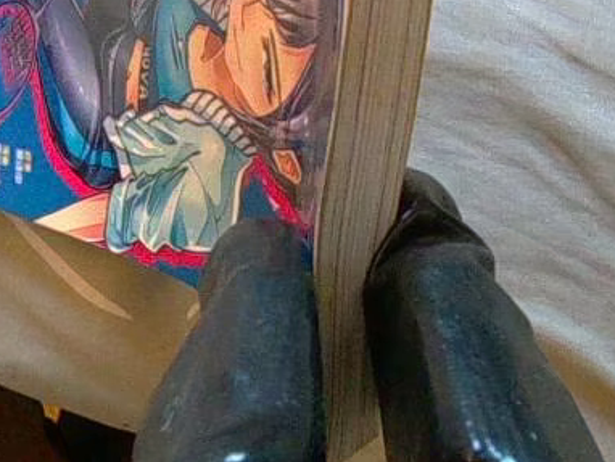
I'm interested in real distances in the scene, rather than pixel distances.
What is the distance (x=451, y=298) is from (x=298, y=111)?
2.00 inches

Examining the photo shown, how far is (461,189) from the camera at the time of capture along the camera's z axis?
185 mm

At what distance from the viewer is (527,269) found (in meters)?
0.180

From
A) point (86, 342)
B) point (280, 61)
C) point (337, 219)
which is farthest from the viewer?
point (86, 342)

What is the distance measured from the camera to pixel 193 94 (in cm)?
14.1

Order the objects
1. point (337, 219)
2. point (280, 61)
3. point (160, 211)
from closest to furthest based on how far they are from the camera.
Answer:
point (337, 219) < point (280, 61) < point (160, 211)

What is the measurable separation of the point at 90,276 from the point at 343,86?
0.475 feet

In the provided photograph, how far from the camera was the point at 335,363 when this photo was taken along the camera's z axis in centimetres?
8.7

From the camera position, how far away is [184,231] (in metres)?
0.154

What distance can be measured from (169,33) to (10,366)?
0.131m

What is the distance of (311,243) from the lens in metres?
0.082

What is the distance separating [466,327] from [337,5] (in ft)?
0.149

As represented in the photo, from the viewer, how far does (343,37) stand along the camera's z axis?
3.06 inches

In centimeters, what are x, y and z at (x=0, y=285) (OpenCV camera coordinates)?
(-9.8, 1.8, 20.9)

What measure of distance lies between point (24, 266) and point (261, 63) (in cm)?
12.7

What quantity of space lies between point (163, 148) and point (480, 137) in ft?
0.296

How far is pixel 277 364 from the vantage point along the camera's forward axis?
0.061 m

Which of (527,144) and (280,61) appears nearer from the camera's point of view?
(280,61)

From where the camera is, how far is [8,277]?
0.208m

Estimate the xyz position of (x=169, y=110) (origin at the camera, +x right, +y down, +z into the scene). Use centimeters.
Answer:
(-3.3, -2.8, 15.2)

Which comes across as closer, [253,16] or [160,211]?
[253,16]

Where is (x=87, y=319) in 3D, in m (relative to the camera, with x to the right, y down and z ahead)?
(-0.068, 0.027, 0.201)
